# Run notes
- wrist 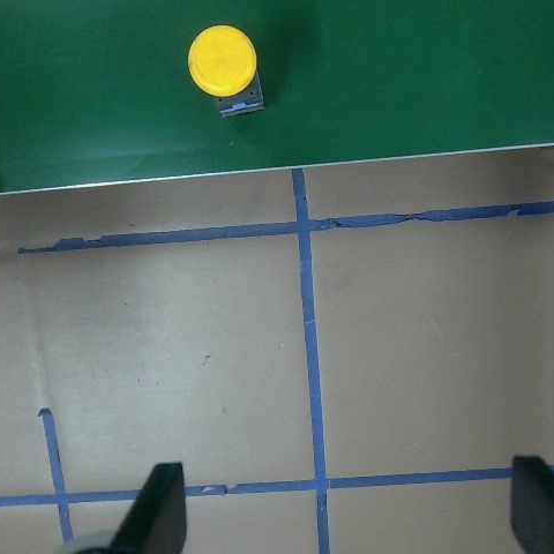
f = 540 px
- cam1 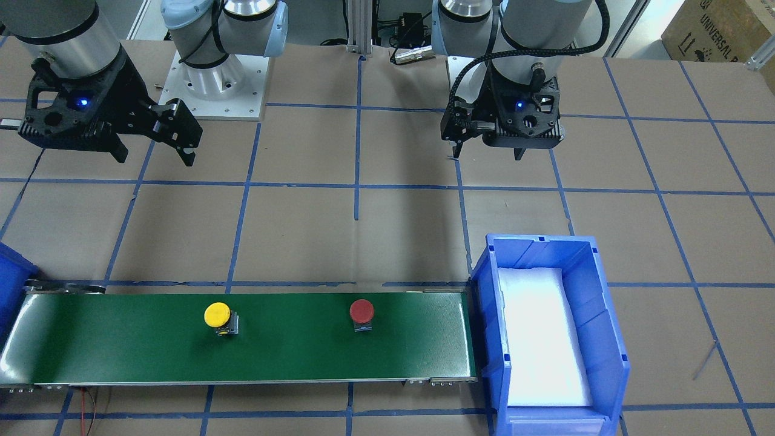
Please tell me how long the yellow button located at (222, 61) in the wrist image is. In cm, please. About 6cm
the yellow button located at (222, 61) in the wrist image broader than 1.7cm Yes
